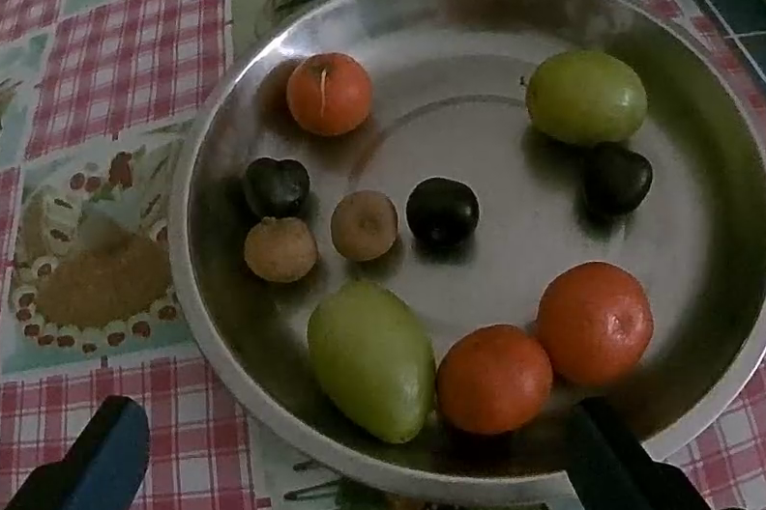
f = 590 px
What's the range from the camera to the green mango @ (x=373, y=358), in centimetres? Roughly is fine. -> 17 cm
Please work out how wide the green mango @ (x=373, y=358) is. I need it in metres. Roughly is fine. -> 0.05 m
